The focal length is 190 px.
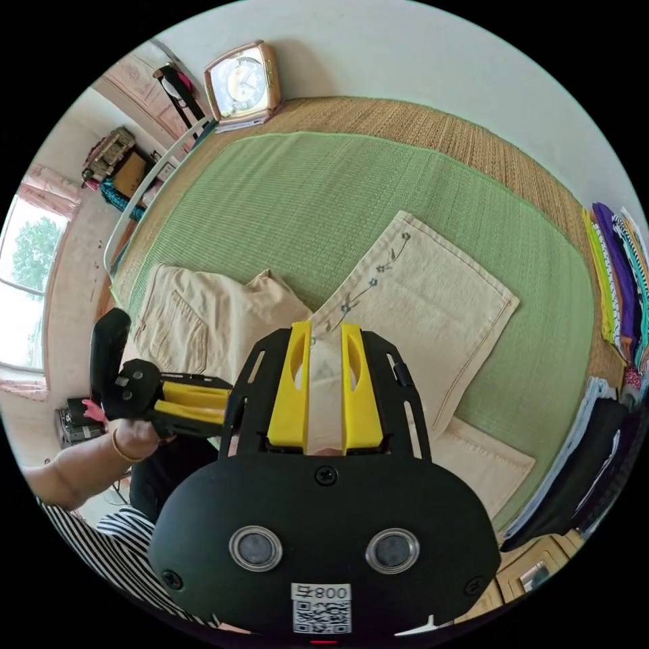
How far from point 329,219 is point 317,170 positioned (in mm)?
132

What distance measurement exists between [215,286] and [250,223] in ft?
0.451

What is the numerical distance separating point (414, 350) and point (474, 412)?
4.99 inches

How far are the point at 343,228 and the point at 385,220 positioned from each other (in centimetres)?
6.6

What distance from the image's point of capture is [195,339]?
0.279 metres

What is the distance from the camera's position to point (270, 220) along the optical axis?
0.296 meters

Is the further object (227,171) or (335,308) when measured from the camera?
(227,171)

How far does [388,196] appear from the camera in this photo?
0.826ft

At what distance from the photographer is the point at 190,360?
11.00 inches

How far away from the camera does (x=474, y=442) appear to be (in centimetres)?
18.8

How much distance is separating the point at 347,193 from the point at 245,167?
29.5cm

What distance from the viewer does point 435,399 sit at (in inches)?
8.17

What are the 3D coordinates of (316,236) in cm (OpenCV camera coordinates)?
(-1.5, -14.4, 27.2)

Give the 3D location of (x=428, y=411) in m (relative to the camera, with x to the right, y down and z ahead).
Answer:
(0.129, 0.101, 0.205)

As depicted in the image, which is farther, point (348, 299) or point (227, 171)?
point (227, 171)

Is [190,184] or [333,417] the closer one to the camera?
[333,417]

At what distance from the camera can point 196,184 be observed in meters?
0.380

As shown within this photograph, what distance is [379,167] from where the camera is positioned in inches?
10.24

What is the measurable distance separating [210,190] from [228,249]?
240 mm

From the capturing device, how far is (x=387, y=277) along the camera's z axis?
0.238 m

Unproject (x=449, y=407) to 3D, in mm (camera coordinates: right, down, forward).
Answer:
(159, 99, 201)
